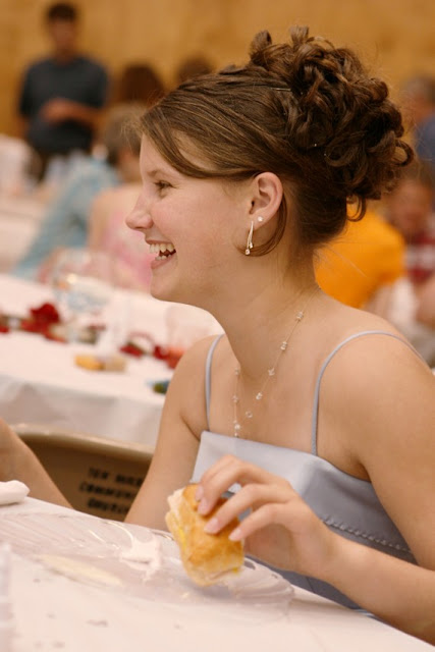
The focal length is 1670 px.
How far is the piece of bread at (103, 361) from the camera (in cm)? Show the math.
Opposite edges: (74, 362), (126, 362)
Real span ≈ 13.4 cm
Span in pixels = 126 − 74 = 52 px
Distance = focal length × real span / span in pixels = 1670 × 13.4 / 52 = 430.3 cm
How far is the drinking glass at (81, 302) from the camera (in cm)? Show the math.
Opposite edges: (82, 250), (82, 343)
Real span ≈ 30.3 cm
Span in pixels = 343 − 250 = 93 px
Distance = focal length × real span / span in pixels = 1670 × 30.3 / 93 = 544.1 cm
